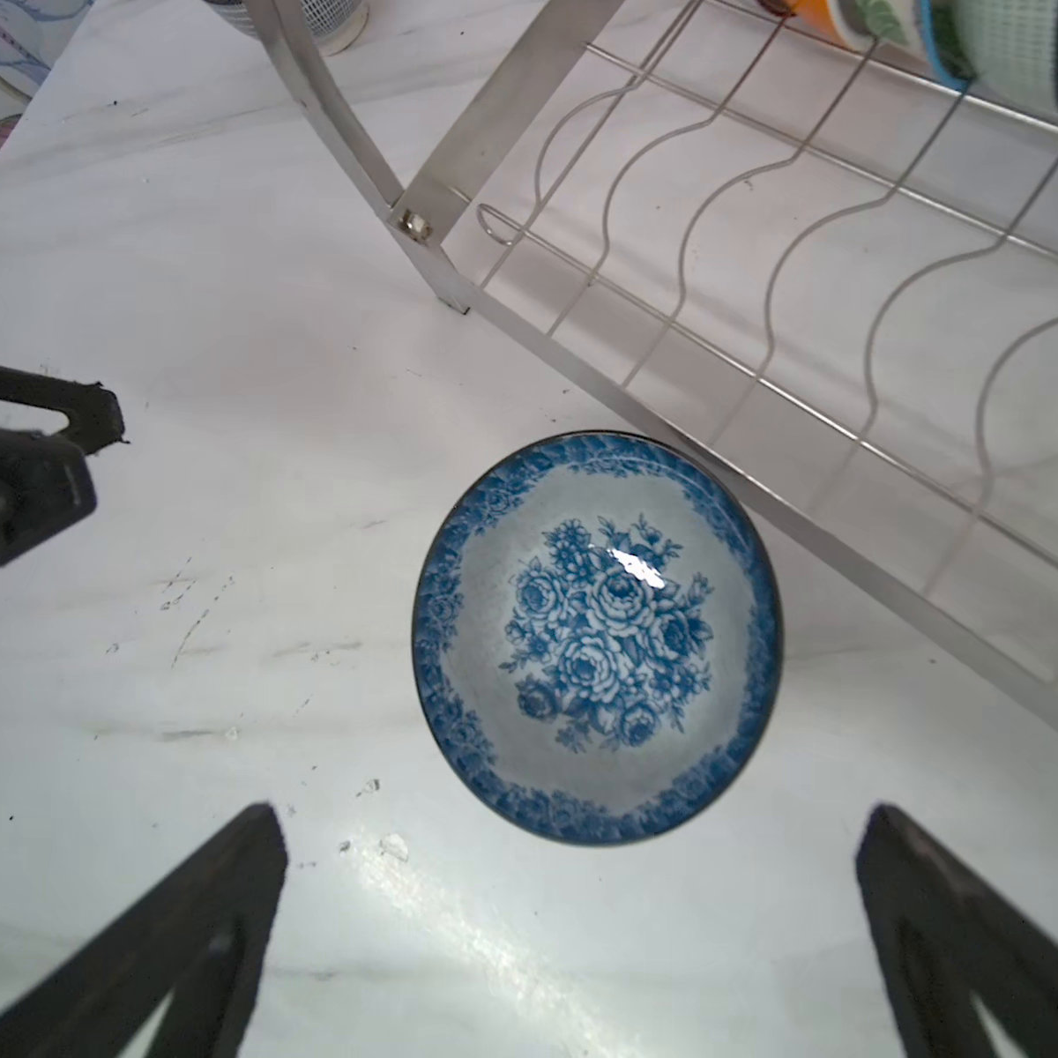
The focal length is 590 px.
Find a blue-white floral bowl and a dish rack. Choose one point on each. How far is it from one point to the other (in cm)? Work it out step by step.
Blue-white floral bowl: pixel (597, 637), depth ≈ 22.5 cm
Dish rack: pixel (422, 226), depth ≈ 23.6 cm
Gap in the image plane ≈ 16.6 cm
Depth gap = 23.6 − 22.5 = 1.1 cm
Total distance = √(gap in the image plane² + depth gap²) = √(16.6² + 1.1²) = 16.6 cm
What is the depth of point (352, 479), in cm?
28.7
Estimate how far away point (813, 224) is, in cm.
25.5
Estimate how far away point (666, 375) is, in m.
0.257
